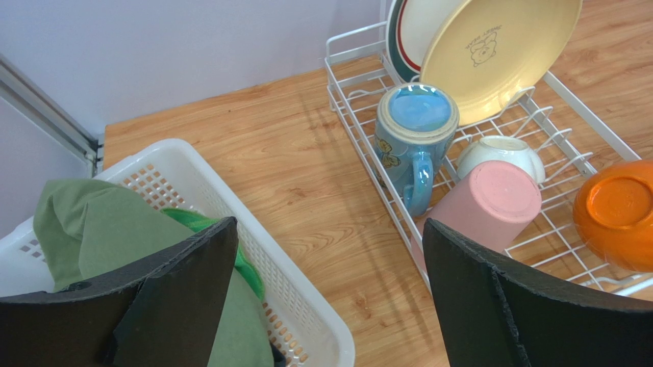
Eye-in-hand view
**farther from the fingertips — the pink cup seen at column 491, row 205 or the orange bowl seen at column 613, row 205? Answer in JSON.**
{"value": "orange bowl"}

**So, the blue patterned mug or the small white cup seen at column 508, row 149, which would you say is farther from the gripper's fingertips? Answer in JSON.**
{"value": "small white cup"}

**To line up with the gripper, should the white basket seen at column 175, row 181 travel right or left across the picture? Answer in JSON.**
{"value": "right"}

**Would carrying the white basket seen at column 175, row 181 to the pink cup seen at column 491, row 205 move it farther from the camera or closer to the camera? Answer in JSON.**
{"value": "closer"}

